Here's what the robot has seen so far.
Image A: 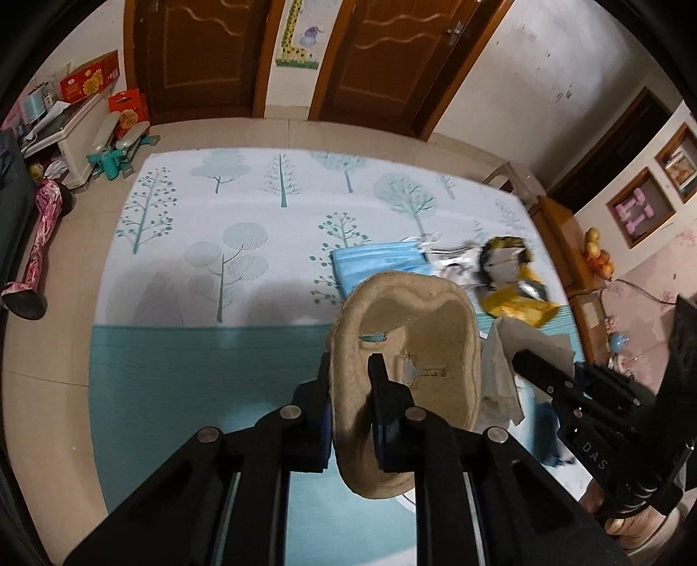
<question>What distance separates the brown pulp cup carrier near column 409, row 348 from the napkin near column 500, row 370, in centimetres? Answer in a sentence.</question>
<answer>The napkin near column 500, row 370 lies at a distance from the brown pulp cup carrier near column 409, row 348 of about 6.6 cm.</answer>
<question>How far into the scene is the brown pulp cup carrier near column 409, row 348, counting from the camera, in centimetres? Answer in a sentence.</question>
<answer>The brown pulp cup carrier near column 409, row 348 is at a depth of 15.2 cm.</answer>
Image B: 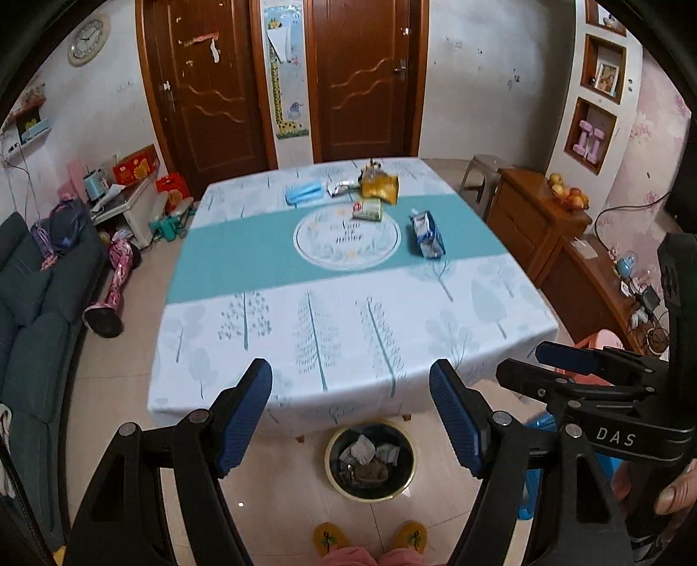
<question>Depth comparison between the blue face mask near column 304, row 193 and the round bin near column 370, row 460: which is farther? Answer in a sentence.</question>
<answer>Of the blue face mask near column 304, row 193 and the round bin near column 370, row 460, the camera is farther from the round bin.</answer>
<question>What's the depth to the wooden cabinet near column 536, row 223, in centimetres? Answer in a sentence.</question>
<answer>The estimated depth of the wooden cabinet near column 536, row 223 from the camera is 105.2 cm.</answer>
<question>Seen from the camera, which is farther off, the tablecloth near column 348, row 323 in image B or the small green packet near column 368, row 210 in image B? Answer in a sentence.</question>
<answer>Measured from the camera, the farther of the tablecloth near column 348, row 323 in image B and the small green packet near column 368, row 210 in image B is the small green packet.</answer>
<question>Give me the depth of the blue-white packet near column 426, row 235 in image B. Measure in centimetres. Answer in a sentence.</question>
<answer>Relative to the camera, the blue-white packet near column 426, row 235 in image B sits at a depth of 41.6 cm.</answer>
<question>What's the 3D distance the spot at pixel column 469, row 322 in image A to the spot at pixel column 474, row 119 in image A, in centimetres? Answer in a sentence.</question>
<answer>Taking depth into account, the spot at pixel column 469, row 322 in image A and the spot at pixel column 474, row 119 in image A are 217.1 cm apart.</answer>
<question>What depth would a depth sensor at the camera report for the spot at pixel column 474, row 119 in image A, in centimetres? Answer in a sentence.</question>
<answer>The spot at pixel column 474, row 119 in image A appears at a camera distance of 156.3 cm.</answer>
